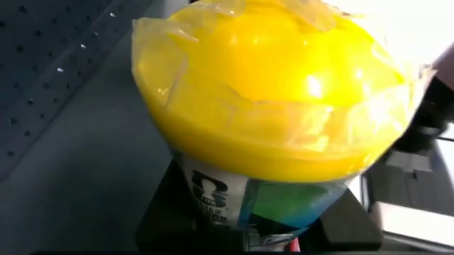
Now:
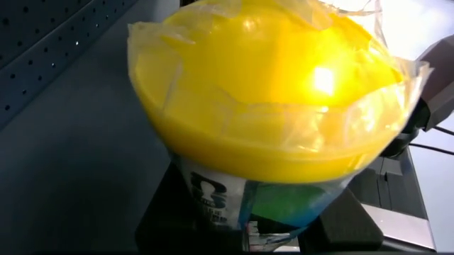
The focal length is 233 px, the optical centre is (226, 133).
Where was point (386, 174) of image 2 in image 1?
[415, 171]
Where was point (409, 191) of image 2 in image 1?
[441, 188]
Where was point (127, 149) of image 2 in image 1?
[148, 168]
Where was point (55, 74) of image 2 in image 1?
[70, 94]
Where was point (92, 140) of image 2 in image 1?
[113, 161]
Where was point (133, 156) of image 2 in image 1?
[156, 176]
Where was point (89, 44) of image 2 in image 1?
[100, 61]
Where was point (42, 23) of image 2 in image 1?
[54, 45]
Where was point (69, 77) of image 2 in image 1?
[83, 96]
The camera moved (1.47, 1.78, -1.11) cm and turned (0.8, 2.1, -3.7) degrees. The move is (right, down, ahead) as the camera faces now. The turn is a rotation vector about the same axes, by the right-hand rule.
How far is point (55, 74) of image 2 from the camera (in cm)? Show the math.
Same point in image 1: (70, 94)
Lens distortion: small
Corrected for the turn = (70, 94) rotated by (-0.8, -2.1, 3.7) degrees = (61, 86)
Disparity in y = 86 − 74 = 12 px
Pixels from centre = 86 − 133 = -47 px
Depth = (focal length × move down − pixels from centre × move ahead) ÷ disparity = (233 × 1.78 − (-47) × (-1.11)) ÷ 12 = (414.74 − 52.17) ÷ 12 = 362.57 ÷ 12 = 30.2 cm
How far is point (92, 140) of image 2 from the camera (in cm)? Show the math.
Same point in image 1: (113, 161)
Lens distortion: small
Corrected for the turn = (113, 161) rotated by (-0.8, -2.1, 3.7) degrees = (100, 157)
Disparity in y = 157 − 140 = 17 px
Pixels from centre = 157 − 133 = 24 px
Depth = (focal length × move down − pixels from centre × move ahead) ÷ disparity = (233 × 1.78 − 24 × (-1.11)) ÷ 17 = (414.74 − (-26.64)) ÷ 17 = 441.38 ÷ 17 = 26.0 cm
